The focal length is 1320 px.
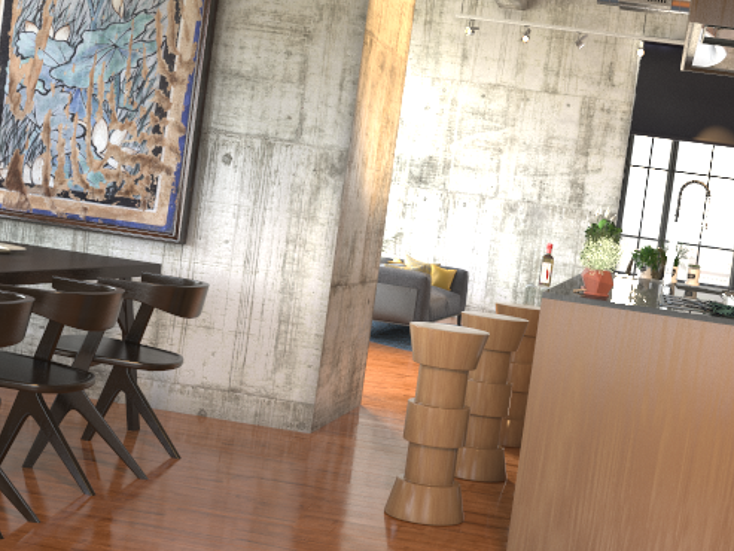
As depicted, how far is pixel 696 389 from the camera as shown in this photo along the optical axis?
5580 mm

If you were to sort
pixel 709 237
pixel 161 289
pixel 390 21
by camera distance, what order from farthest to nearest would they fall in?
pixel 709 237, pixel 390 21, pixel 161 289

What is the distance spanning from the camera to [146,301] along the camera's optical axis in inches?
266

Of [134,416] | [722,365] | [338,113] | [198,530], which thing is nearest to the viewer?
[722,365]

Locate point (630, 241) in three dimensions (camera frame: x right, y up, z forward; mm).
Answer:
(3892, 495, 19245)

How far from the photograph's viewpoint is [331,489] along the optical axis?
23.3 feet

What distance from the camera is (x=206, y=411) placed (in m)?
8.82

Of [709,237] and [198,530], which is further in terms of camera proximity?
[709,237]

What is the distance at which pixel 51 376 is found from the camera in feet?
20.0

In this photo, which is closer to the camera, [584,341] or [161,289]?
[584,341]

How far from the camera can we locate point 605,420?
5.67 metres

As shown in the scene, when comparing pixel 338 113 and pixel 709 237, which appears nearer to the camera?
pixel 338 113

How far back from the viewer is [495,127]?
768 inches

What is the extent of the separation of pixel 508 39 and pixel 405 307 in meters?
6.33

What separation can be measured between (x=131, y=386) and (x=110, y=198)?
70.5 inches

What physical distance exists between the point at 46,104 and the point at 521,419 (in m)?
3.83

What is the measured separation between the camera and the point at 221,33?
8.72 m

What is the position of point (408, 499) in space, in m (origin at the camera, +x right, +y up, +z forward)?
(0.21, -1.11, 6.58)

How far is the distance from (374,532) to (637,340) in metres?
1.60

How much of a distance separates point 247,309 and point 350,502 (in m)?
2.23

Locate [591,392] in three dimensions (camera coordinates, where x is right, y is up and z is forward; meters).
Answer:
(0.98, -0.51, 5.68)

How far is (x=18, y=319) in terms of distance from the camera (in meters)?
5.17

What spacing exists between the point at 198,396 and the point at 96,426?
2.05 metres
